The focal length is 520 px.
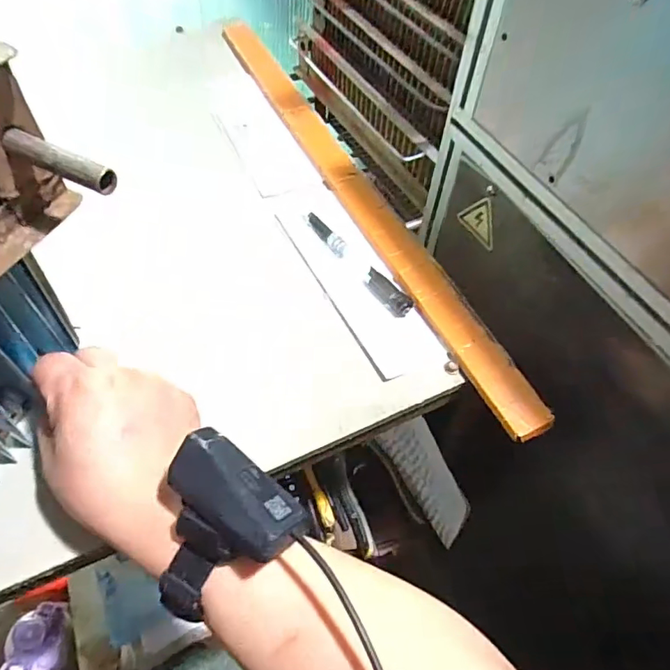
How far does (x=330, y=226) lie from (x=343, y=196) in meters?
0.043

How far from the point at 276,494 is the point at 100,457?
104 mm

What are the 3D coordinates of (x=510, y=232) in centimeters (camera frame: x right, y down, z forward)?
(14.9, -8.6, 43.8)

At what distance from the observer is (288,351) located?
410 mm

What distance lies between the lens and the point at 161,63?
67.0 centimetres

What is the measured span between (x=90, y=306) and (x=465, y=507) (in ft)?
1.232

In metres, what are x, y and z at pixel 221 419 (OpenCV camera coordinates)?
(-0.083, 0.062, 0.377)

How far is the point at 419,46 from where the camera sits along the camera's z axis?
0.664 metres

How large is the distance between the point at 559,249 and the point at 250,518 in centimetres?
30.3

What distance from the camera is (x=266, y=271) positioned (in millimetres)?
453

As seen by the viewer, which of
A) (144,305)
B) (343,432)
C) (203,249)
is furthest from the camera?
(203,249)

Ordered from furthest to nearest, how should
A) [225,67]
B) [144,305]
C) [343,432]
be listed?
[225,67]
[144,305]
[343,432]

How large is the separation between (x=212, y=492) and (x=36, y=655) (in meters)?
0.490

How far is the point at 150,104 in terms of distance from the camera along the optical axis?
2.219 feet

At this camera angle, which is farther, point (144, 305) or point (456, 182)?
point (456, 182)

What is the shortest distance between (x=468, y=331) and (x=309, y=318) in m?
0.127

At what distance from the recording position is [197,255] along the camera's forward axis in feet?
1.492

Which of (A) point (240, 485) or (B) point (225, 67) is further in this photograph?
(B) point (225, 67)

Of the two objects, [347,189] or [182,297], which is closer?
[182,297]

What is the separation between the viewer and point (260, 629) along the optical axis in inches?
9.47

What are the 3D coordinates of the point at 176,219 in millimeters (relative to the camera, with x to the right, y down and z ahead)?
(-145, -106, 473)

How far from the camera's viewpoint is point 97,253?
427 millimetres

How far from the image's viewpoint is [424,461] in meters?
0.562
